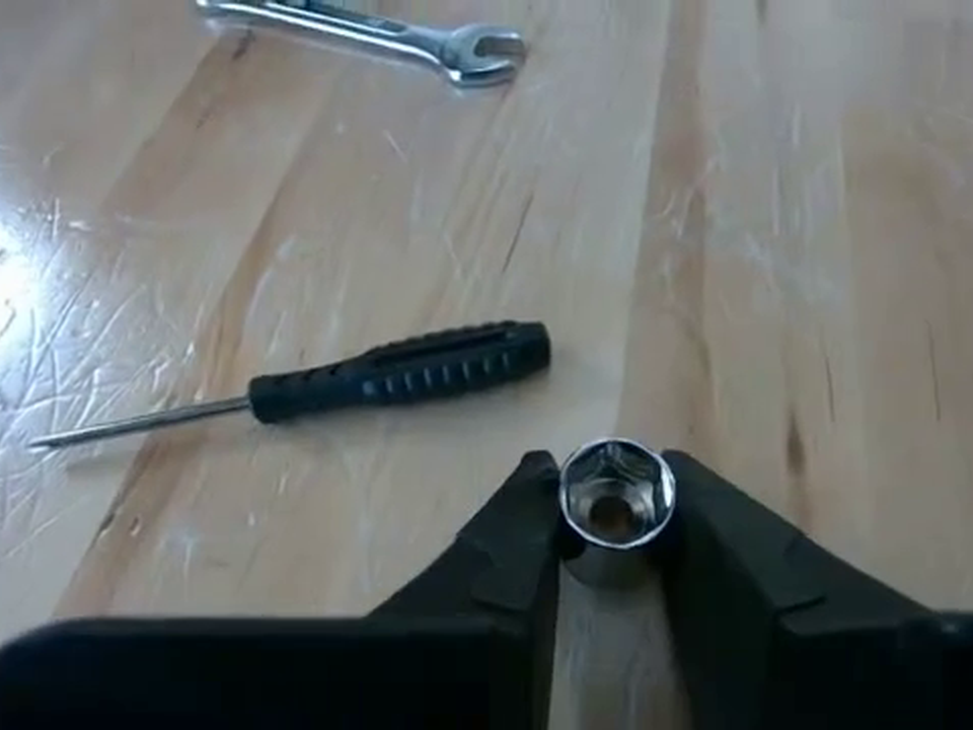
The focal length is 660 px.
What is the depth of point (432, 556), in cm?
10.6
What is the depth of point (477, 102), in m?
0.164
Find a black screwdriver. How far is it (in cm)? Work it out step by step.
Position in the image: (392, 374)
Opposite edges: (35, 446), (550, 343)
Span in pixels = sqrt((550 - 35)^2 + (446 - 343)^2) = 525 px
True span: about 9.7 cm
Depth = focal length * true span / span in pixels = 660 * 9.7 / 525 = 12.2 cm
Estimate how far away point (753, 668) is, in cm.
6.3
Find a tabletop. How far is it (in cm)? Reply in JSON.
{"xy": [878, 305], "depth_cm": 12.6}
